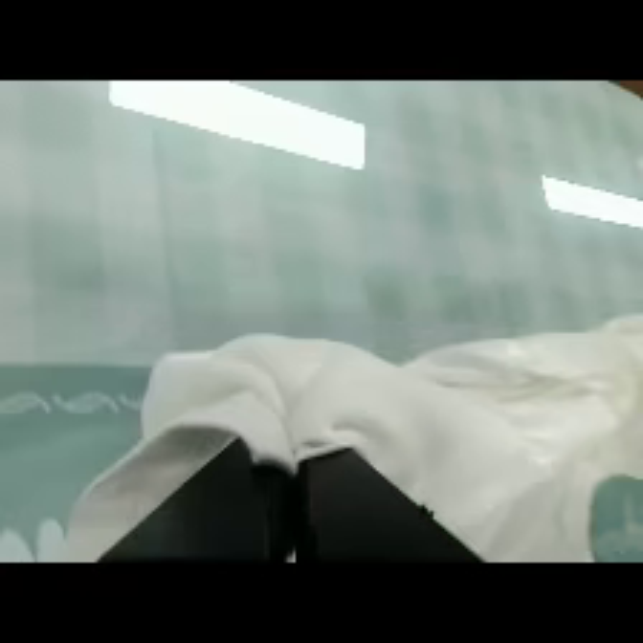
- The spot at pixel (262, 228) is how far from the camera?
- 45.2cm.
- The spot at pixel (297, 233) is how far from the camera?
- 46.9cm.
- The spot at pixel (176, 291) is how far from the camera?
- 39.8cm.
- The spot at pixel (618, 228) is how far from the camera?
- 75.0cm.
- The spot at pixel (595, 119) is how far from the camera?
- 79.9cm.
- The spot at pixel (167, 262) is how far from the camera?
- 40.1cm.
